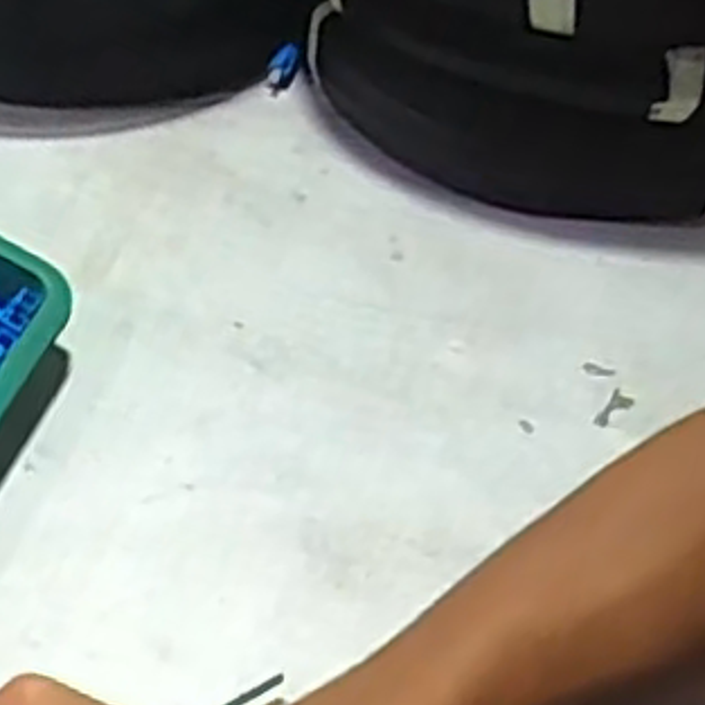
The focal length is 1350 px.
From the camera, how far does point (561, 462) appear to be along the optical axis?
490 millimetres

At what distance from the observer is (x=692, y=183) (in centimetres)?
59.6

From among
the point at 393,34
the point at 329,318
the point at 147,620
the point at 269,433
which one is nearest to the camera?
the point at 147,620

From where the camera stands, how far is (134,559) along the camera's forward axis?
451 mm

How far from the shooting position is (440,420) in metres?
0.506

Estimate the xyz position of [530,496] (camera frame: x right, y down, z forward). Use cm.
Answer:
(6.3, 5.1, 47.6)

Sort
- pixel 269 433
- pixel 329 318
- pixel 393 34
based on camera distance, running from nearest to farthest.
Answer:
pixel 269 433, pixel 329 318, pixel 393 34

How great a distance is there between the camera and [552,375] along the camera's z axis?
524 mm

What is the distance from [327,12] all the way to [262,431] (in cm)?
24.7

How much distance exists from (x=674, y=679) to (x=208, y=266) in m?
0.274

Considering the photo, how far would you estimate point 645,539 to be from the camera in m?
0.375

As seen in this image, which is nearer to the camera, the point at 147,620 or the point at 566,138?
the point at 147,620

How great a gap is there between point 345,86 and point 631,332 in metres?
0.195

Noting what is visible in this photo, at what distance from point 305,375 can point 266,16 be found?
23.2 centimetres

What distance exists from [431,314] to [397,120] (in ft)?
0.391

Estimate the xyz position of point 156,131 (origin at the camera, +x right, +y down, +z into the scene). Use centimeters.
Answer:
(-9.5, -10.7, 65.0)

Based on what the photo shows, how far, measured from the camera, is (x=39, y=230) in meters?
0.590

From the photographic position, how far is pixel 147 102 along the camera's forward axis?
686 millimetres

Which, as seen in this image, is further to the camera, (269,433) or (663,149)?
(663,149)

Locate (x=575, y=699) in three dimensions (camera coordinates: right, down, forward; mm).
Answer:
(58, 91, 355)

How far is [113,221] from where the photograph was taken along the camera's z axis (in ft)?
1.920

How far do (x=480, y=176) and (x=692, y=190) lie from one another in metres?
0.093

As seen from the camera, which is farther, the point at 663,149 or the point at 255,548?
the point at 663,149
